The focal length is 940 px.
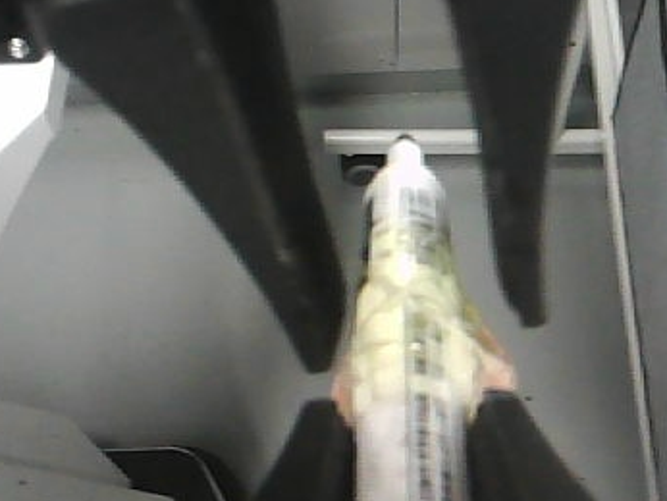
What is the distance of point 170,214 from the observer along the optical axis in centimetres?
127.3

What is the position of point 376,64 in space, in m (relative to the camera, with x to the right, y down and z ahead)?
(0.056, -0.241, 1.213)

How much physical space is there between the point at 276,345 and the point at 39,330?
0.29 m

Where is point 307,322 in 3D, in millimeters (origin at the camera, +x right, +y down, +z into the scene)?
(-4, 11, 145)

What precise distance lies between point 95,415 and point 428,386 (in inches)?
42.89

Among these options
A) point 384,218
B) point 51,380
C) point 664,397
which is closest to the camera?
point 384,218

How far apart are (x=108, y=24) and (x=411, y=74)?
1.13m

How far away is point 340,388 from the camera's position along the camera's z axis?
120mm

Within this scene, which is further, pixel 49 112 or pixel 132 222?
pixel 132 222

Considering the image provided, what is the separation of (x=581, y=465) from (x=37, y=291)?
0.70 metres

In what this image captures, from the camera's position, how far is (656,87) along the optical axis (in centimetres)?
60.7

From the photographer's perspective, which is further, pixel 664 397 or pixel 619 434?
pixel 619 434

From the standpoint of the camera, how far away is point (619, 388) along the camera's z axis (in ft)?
3.58

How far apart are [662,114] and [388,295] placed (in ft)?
1.71

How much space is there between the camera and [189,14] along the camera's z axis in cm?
11.8

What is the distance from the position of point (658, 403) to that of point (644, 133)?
7.33 inches

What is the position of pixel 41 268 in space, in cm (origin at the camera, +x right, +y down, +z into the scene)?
(-37.1, 2.2, 125.0)

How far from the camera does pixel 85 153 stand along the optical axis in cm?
133.0

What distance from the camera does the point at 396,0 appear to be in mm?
1097

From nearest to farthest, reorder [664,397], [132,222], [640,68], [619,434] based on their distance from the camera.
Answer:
[664,397]
[640,68]
[619,434]
[132,222]

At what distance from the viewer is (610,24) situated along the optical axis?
2.680 ft

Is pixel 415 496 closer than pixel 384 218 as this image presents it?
Yes

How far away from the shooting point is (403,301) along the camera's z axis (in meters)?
0.12
